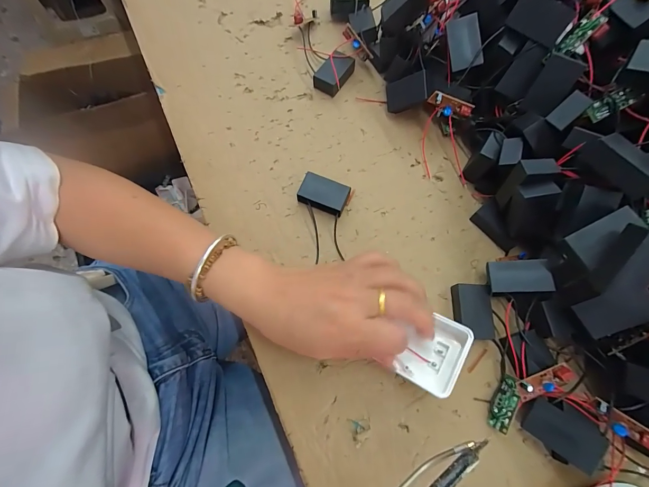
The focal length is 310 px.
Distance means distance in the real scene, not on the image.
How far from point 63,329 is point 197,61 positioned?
0.33 meters

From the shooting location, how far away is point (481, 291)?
282 millimetres

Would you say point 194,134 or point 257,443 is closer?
point 194,134

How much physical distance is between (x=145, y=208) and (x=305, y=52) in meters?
0.26

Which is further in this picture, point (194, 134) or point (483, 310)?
point (194, 134)

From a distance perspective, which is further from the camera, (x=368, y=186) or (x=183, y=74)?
(x=183, y=74)

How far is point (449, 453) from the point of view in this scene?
0.18 m

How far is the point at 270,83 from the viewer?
371 mm

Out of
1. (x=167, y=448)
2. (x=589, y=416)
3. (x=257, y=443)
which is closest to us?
(x=589, y=416)

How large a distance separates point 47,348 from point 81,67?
1282 mm

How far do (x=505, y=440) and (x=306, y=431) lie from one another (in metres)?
0.16

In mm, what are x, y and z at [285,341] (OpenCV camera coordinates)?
(-28, 70, 224)

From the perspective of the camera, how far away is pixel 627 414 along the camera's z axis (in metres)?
0.23

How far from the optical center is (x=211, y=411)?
1.309ft

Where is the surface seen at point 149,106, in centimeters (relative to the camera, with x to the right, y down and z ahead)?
(-53.9, -42.2, 95.7)

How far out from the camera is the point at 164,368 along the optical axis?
34.5cm

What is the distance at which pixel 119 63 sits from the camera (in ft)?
3.50

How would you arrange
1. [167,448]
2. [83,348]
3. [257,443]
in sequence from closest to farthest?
[83,348] → [167,448] → [257,443]

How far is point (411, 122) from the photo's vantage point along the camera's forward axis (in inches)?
14.13

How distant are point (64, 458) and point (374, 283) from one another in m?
0.22

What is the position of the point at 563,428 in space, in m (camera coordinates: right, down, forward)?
(0.186, 0.143, 0.242)

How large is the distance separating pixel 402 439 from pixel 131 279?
0.36 metres

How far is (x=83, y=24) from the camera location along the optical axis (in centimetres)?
127.8
